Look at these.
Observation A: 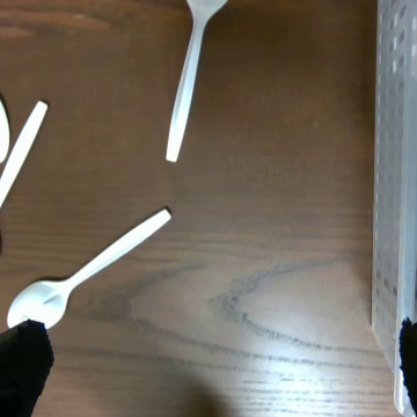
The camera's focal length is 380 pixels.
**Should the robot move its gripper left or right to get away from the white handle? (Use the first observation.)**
right

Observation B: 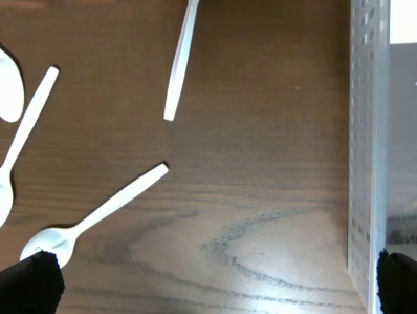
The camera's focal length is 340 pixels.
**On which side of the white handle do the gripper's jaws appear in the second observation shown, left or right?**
right

